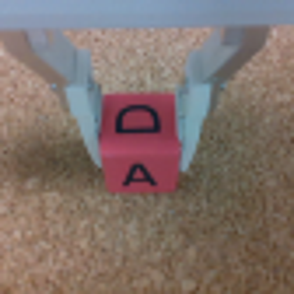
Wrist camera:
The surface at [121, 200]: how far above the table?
0.0 cm
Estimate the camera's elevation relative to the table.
16.7 cm
